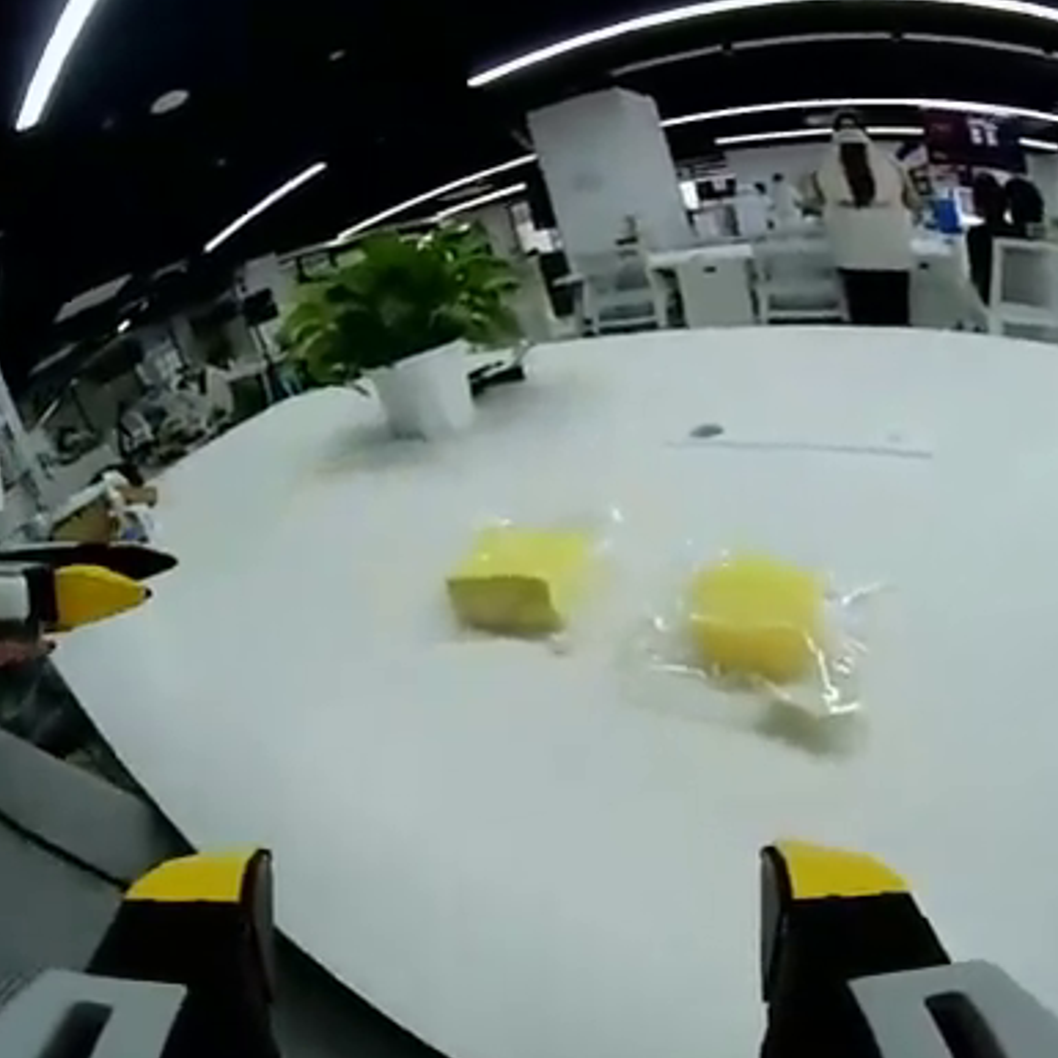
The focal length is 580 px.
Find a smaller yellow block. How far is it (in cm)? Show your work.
Pixel: (520, 581)
Edges: (449, 581), (583, 581)
Size in pixels = 583 − 449 = 134 px
Real size ≈ 9.5 cm
Distance from the camera = focal length × real size ÷ size in pixels = 580 × 9.5 ÷ 134 = 41.1 cm
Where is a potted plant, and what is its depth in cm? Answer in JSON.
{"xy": [397, 320], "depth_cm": 74.2}
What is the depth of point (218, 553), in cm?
74.6
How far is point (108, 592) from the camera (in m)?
0.25
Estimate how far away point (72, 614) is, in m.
0.24
